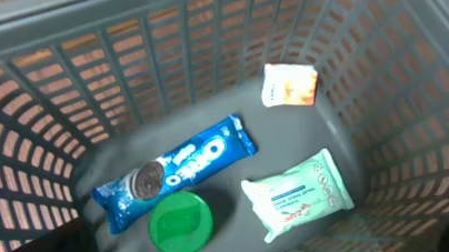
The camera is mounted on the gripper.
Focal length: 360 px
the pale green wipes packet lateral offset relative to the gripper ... 0.043 meters to the right
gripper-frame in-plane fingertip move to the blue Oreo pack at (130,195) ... 0.158 meters to the left, then 0.204 meters down
